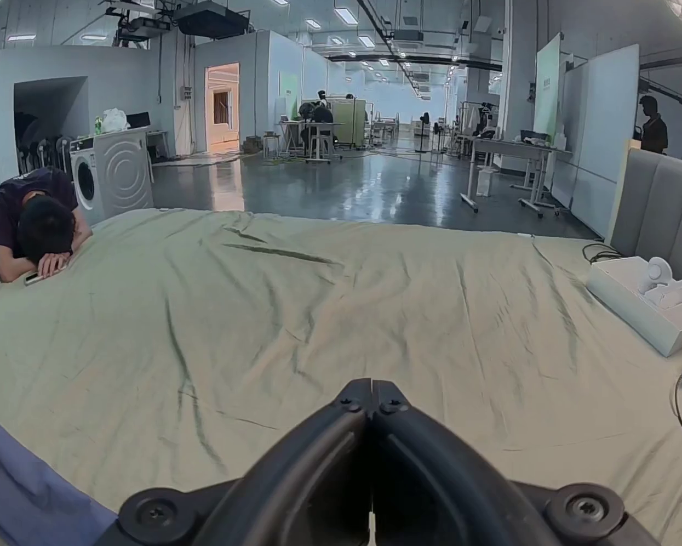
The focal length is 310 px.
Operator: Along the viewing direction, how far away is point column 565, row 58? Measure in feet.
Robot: 8.6 feet.
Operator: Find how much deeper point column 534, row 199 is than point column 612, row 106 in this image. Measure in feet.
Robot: 4.4 feet behind.
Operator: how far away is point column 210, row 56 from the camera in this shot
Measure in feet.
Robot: About 20.1 feet from the camera.
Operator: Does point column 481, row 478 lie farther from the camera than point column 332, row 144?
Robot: No.
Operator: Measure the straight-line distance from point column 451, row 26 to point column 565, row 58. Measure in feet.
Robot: 14.2 feet
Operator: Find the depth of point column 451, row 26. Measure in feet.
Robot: It's 18.3 feet away.
